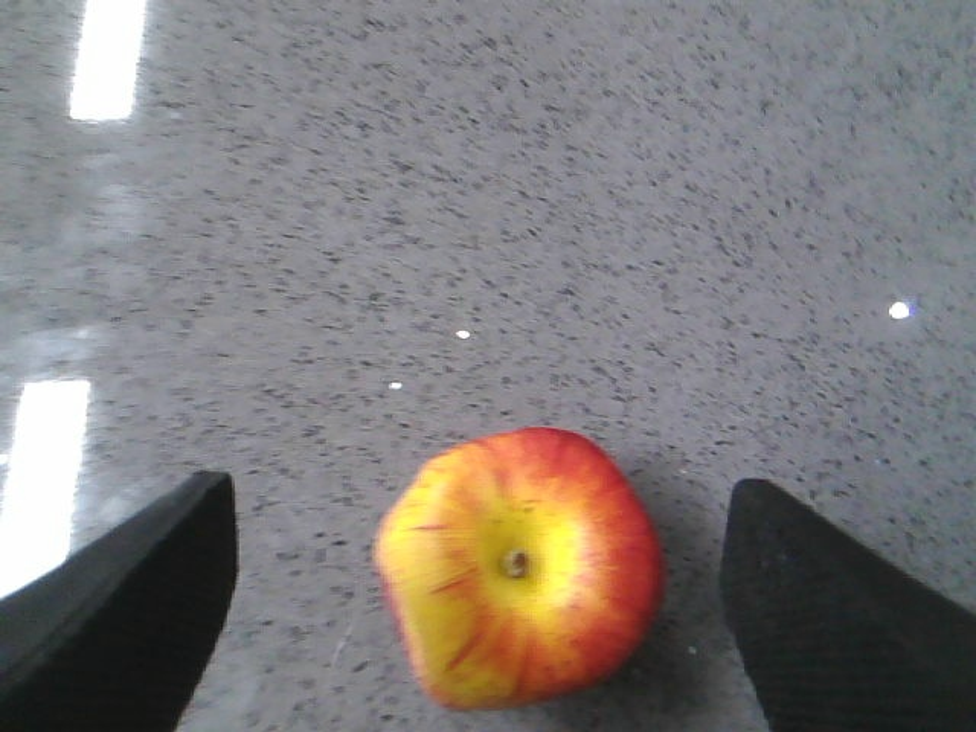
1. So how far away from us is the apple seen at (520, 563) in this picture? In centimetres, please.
17.0 centimetres
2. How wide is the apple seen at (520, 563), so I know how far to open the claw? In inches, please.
2.5 inches
